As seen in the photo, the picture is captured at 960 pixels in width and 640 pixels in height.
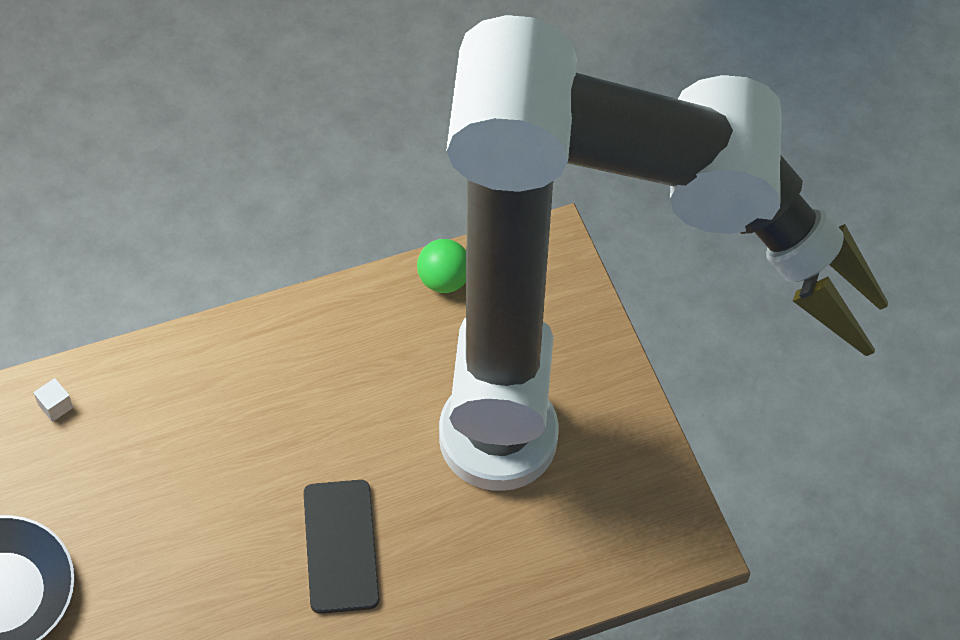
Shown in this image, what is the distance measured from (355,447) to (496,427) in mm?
216

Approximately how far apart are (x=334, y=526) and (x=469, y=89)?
0.689 meters

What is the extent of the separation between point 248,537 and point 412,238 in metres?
1.266

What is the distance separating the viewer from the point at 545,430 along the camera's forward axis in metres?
2.177

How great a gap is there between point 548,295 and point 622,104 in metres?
0.640

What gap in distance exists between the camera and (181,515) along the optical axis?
2149 millimetres

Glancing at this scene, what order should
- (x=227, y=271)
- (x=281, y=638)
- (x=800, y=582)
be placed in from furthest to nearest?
(x=227, y=271), (x=800, y=582), (x=281, y=638)

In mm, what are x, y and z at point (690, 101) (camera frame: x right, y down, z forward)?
(207, -215, 1836)

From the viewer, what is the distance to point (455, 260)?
7.437 feet

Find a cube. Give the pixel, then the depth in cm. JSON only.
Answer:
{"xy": [53, 400], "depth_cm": 219.0}

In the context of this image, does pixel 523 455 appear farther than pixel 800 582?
No

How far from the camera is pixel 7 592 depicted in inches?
82.32

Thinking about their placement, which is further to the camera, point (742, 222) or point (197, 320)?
point (197, 320)

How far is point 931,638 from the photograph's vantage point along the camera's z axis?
2.951m

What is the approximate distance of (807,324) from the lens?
10.671 feet

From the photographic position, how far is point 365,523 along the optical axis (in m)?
2.140

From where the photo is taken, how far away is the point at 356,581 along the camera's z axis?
2.102 m

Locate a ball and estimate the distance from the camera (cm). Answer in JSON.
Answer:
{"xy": [442, 265], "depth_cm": 226.3}

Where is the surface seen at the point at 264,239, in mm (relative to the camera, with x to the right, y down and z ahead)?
(-384, -143, 3323)
